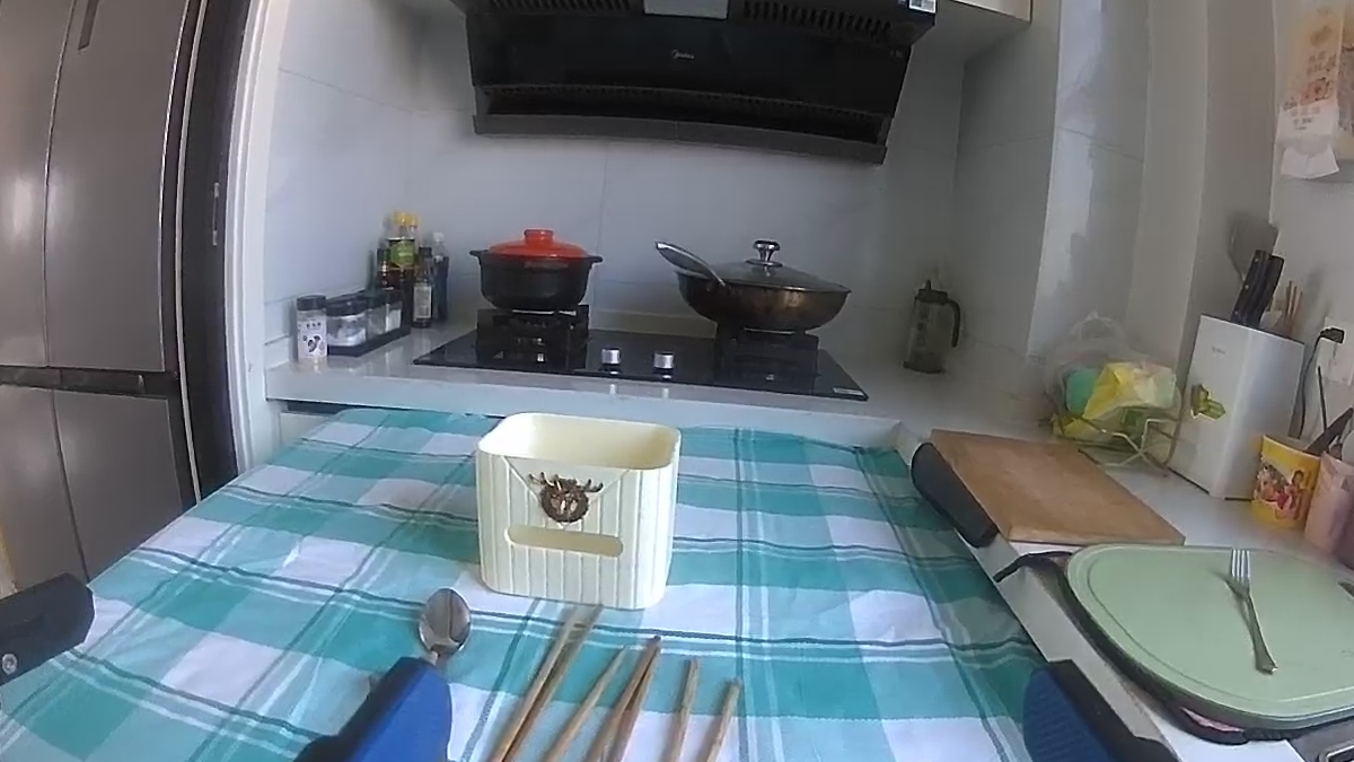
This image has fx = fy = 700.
The cream utensil box near 572,497 — how wide is it in reality in meters?
approximately 0.162 m
distance from the stove near 560,344 to the cream utensil box near 572,497 in meters?
approximately 0.741 m
Nearer to camera: the wooden cutting board near 1042,492, or the cream utensil box near 572,497?
the cream utensil box
which one closer to camera, the fork or the stove near 560,344?
the fork
